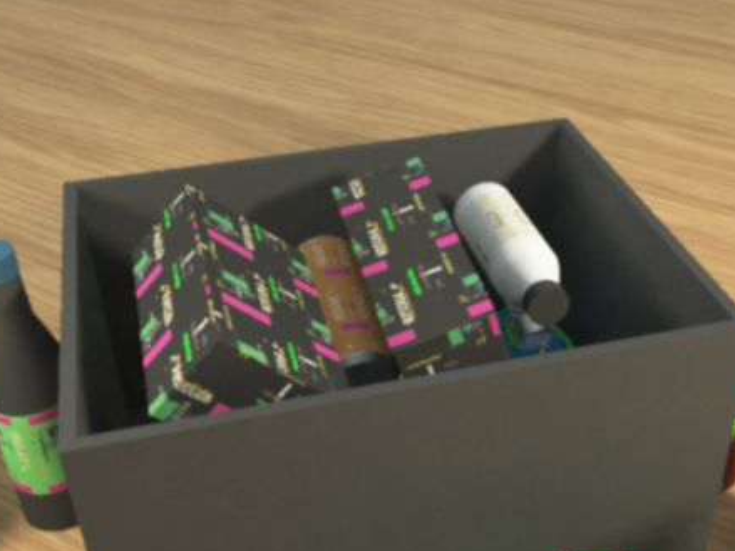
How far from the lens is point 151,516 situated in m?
0.575

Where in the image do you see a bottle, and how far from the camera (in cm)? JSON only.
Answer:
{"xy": [20, 386], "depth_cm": 70.9}

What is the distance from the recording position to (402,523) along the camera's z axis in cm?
62.4

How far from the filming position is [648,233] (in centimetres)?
70.7

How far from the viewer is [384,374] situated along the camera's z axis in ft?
2.171

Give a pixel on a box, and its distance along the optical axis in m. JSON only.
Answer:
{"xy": [226, 315], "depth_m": 0.582}

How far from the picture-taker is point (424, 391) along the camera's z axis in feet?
1.871

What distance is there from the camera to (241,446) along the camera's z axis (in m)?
0.562

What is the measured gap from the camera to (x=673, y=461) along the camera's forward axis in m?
0.651

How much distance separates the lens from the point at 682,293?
671 mm
